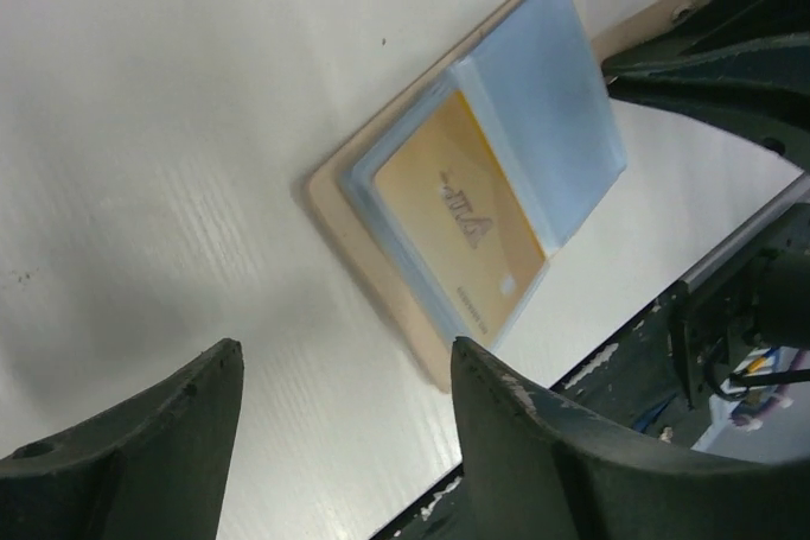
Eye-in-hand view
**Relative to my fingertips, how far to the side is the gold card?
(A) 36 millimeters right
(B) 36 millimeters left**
A

